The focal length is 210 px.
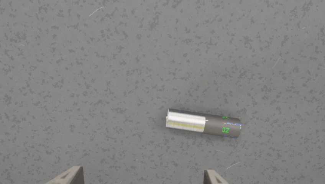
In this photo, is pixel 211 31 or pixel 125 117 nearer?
pixel 211 31

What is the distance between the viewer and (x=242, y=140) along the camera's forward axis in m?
0.206

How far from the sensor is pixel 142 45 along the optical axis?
0.186 metres

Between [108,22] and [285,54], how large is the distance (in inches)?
6.20

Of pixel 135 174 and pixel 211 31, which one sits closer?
pixel 211 31

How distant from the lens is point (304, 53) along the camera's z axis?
0.610 feet

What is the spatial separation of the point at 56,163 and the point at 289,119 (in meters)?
0.234

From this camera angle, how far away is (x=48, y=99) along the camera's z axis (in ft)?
0.654

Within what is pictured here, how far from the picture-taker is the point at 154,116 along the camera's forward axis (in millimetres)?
202

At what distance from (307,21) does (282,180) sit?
15.5 cm

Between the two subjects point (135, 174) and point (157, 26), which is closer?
point (157, 26)

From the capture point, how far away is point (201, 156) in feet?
0.693

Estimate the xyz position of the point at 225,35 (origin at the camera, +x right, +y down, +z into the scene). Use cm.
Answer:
(5.5, -4.9, 18.3)

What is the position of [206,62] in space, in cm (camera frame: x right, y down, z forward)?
(3.9, -2.6, 18.9)

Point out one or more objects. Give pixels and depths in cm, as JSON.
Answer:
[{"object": "battery", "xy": [203, 123], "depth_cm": 18.4}]

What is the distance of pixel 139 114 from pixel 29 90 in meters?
0.105

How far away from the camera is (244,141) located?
0.207m

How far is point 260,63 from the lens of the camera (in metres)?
0.188
